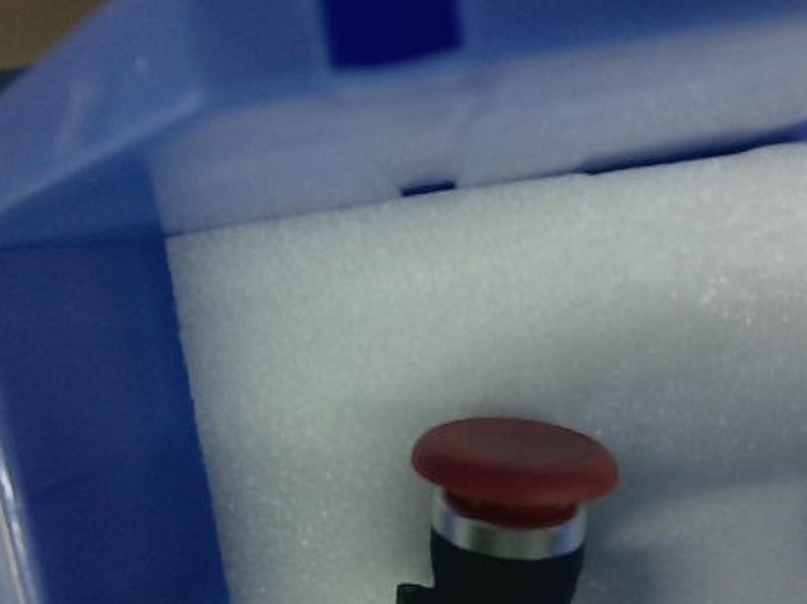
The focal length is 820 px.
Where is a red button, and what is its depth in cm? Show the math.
Location: (509, 472)
Opposite edges: (421, 473), (617, 473)
Span in pixels = 617 - 421 = 196 px
True span: about 3.5 cm
Depth = focal length * true span / span in pixels = 820 * 3.5 / 196 = 14.6 cm
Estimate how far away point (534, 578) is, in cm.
14.7
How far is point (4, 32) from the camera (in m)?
0.19
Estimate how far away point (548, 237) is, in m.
0.17
